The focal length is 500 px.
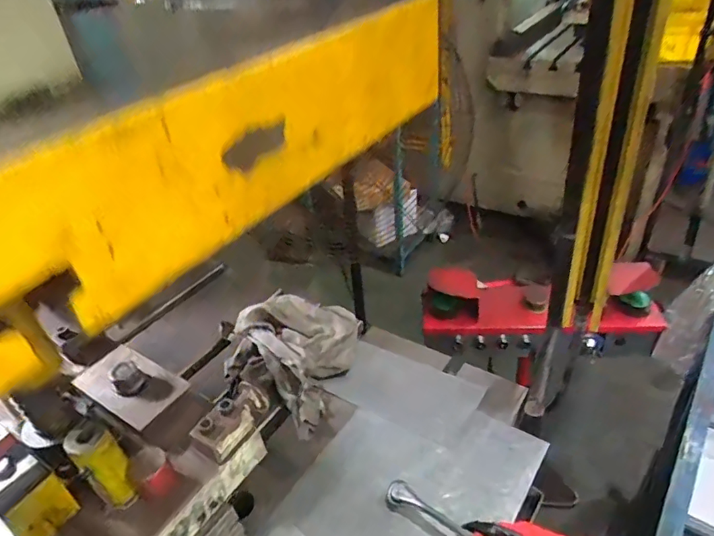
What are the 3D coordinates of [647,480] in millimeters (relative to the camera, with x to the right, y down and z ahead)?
(943, 688, 1611)

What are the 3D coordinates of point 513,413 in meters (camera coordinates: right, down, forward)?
(0.228, 0.212, 0.724)

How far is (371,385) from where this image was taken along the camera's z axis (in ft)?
2.595

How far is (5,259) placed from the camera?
0.204 metres

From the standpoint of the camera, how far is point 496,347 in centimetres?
129.2

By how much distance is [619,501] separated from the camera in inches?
64.41

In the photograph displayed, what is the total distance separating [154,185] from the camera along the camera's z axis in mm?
252

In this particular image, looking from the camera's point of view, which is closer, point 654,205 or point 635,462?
point 635,462

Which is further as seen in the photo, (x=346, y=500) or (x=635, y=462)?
(x=635, y=462)

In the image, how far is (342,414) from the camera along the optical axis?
2.492 ft

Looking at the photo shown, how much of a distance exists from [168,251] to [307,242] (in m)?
2.643

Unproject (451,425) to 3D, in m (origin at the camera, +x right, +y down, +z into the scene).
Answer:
(0.137, 0.228, 0.719)

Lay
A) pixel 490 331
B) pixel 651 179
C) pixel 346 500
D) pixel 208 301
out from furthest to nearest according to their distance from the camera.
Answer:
pixel 651 179 → pixel 490 331 → pixel 208 301 → pixel 346 500

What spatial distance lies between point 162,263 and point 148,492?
1.234ft

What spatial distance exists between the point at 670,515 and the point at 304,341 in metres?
0.822

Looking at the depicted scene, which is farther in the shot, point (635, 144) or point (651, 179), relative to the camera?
point (651, 179)

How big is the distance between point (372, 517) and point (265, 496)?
0.499 ft

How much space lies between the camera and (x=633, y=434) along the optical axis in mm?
1945

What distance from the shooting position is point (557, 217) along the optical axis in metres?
2.638

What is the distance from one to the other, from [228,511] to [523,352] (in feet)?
3.037

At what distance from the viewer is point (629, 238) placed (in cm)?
257.8

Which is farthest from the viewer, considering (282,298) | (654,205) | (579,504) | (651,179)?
(654,205)

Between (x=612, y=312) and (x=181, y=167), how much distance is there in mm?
1174
